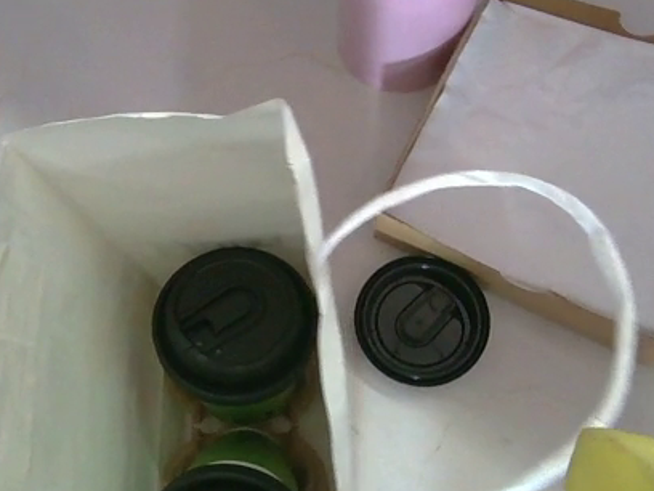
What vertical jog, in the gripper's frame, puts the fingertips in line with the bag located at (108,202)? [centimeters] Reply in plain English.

For the arm to point straight at the bag located at (108,202), its up/down shift in the gripper's frame is 4.8 centimeters down.

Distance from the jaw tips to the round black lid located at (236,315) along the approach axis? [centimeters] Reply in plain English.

The round black lid located at (236,315) lies ahead of the gripper tips, along the gripper axis, by 20.4 centimeters.

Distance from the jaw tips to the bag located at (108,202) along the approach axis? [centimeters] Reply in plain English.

The bag located at (108,202) lies ahead of the gripper tips, along the gripper axis, by 20.3 centimeters.

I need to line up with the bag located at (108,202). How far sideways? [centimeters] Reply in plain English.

Measured sideways from the fingers, the position of the bag located at (108,202) is 6.8 centimeters left.

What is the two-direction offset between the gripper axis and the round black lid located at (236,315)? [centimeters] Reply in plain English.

Aligning the claw with the round black lid located at (236,315) in the tool frame takes 0.8 centimeters left and 11.1 centimeters down.

